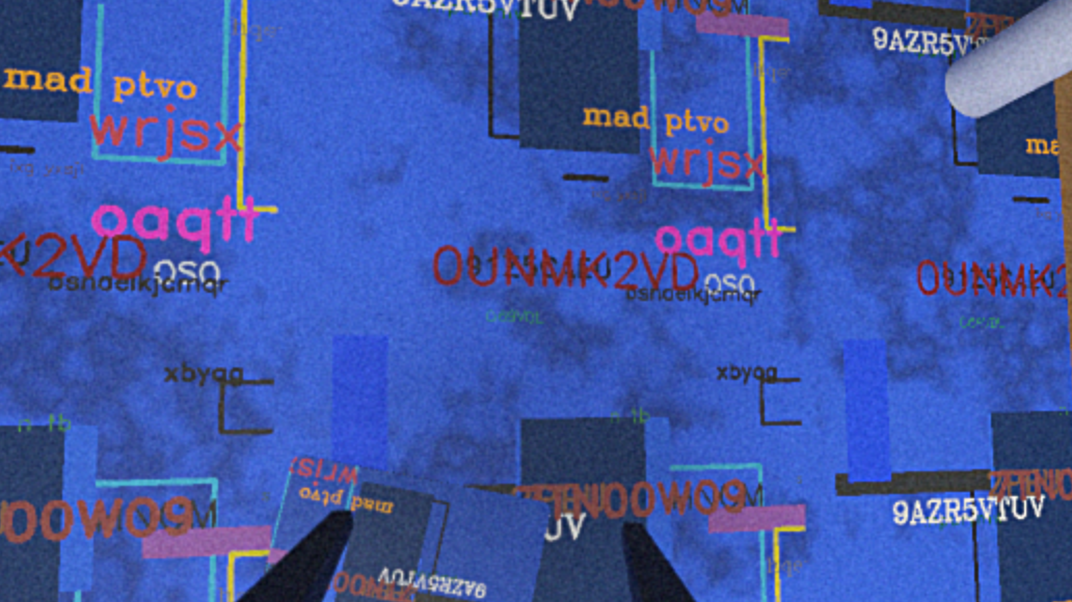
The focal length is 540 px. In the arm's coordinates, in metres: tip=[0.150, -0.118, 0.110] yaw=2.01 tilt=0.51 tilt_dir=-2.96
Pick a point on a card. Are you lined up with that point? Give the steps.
Card: pixel (418, 559)
Going straight down, the gripper lands at: (480, 496)
Offset right in the image ~ -0.020 m
Offset up in the image ~ -0.021 m
Image right, in the arm's axes = (cos(yaw), sin(yaw)) = (cos(2.01), sin(2.01)) = (-0.425, 0.905)
Image up, in the arm's axes = (-sin(yaw), cos(yaw)) = (-0.905, -0.425)
Move = offset right * image right + offset up * image up = -0.020 * (-0.425, 0.905) + (-0.021) * (-0.905, -0.425) = (0.028, -0.009) m
Target = tip + move = (0.150, -0.118) + (0.028, -0.009) = (0.178, -0.127) m
Length of the move = sqrt(0.028**2 + (-0.009)**2) = 0.029 m
Lined up (within 0.02 m)? 0.029 >= 0.02, so no
